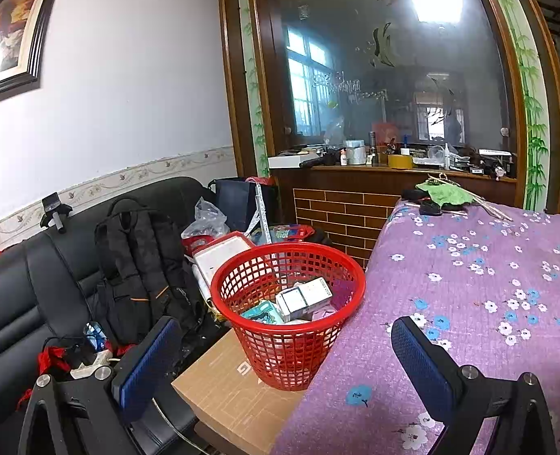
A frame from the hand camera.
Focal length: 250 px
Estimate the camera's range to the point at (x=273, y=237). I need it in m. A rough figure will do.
Approximately 1.1 meters.
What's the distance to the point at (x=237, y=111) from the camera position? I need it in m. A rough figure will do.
Approximately 1.4 meters.
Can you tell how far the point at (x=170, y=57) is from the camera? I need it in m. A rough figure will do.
Approximately 1.2 meters.
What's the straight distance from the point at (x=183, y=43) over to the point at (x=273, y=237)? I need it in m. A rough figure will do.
Approximately 1.4 meters.
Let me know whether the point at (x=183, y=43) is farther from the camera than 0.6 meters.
Yes.
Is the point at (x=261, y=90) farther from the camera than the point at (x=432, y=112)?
Yes.
